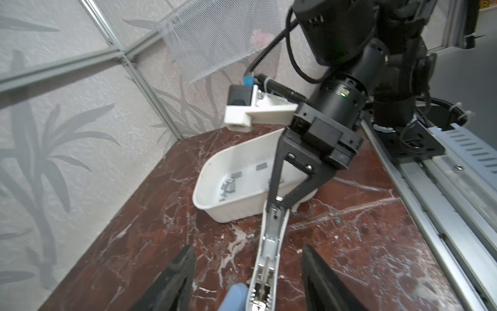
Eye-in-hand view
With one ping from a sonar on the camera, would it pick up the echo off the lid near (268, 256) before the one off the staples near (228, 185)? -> yes
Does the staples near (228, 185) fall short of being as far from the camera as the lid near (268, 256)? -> no
